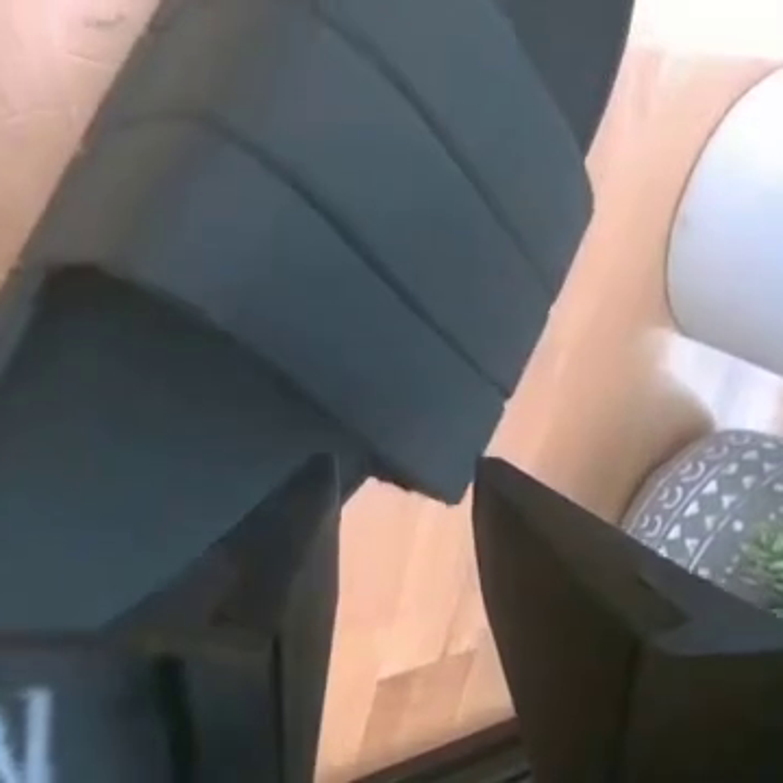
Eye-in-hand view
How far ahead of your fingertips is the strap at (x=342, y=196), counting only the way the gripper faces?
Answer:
1.6cm
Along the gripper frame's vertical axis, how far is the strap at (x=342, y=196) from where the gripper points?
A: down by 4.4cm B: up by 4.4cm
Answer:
B
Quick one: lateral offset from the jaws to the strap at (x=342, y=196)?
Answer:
left by 1.1cm
